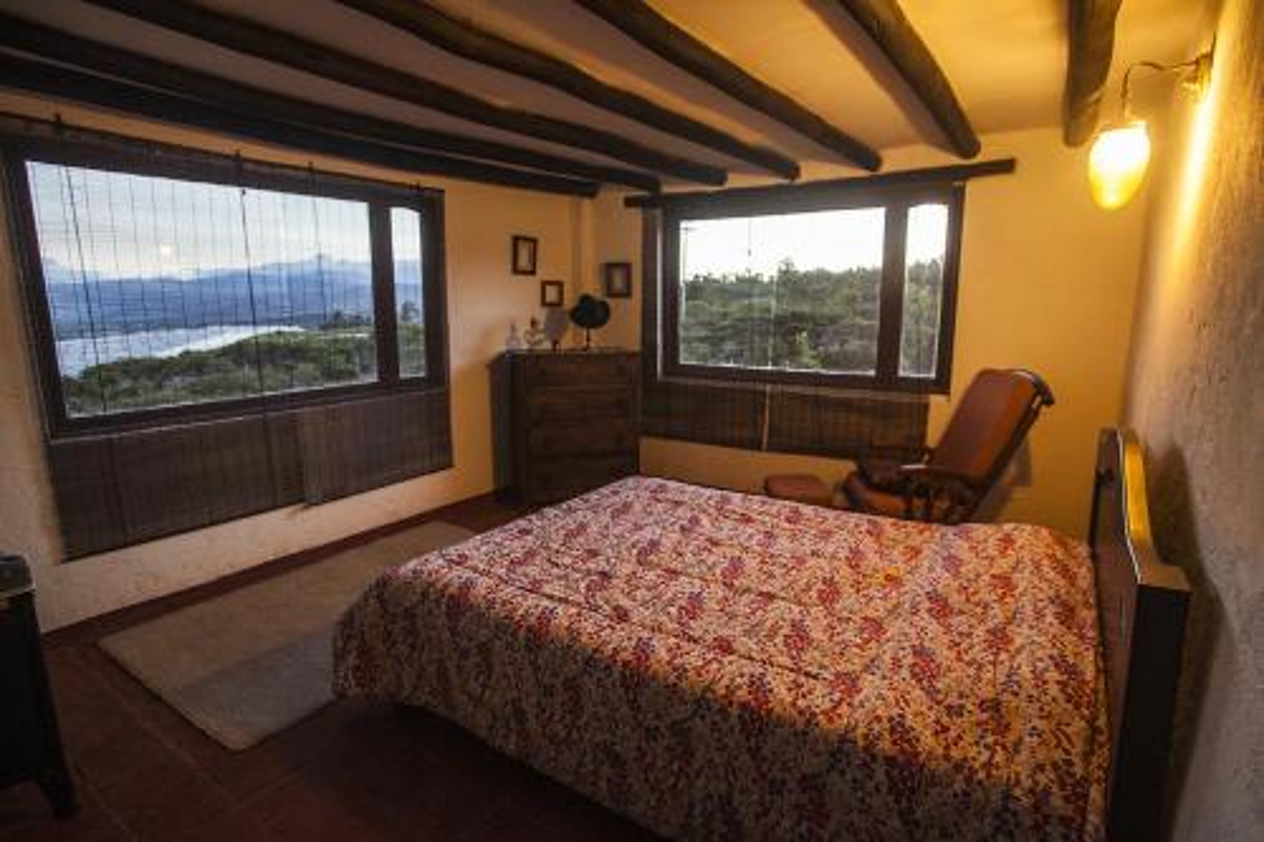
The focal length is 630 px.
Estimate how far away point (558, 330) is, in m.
4.910
